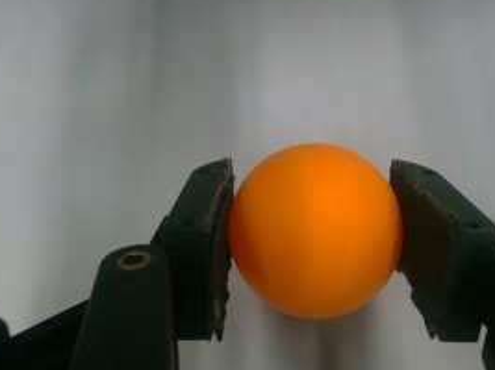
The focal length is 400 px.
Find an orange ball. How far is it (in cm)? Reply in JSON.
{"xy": [316, 219], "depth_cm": 7.4}
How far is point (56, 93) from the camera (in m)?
0.151
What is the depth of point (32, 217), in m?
0.136
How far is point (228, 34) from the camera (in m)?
0.153
